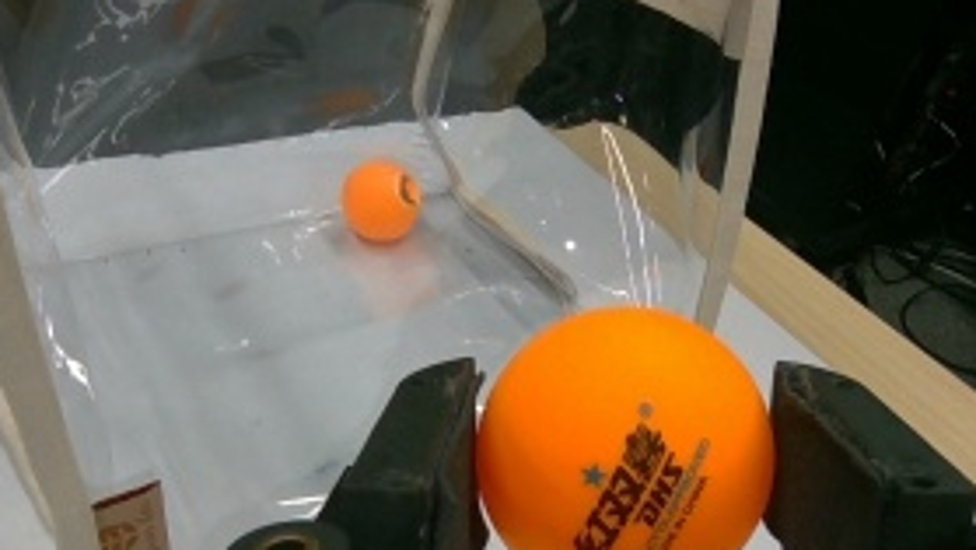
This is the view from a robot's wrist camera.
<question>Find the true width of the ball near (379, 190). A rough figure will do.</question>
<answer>The ball near (379, 190): about 0.04m.</answer>
